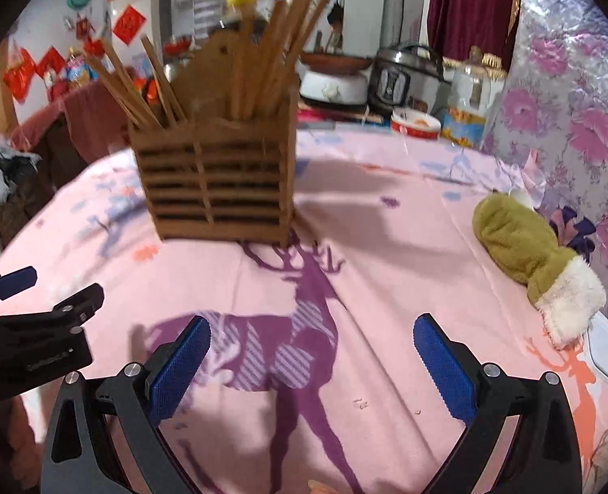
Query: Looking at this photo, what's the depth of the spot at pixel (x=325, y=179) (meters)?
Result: 0.324 meters
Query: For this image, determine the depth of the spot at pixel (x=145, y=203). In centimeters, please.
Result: 27.8 centimeters
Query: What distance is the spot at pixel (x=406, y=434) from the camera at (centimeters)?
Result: 10.5 centimeters
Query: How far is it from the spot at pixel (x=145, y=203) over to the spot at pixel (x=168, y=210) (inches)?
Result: 4.2 inches
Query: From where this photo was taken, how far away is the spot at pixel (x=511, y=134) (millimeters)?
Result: 383 millimeters
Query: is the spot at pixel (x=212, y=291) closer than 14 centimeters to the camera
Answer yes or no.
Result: No
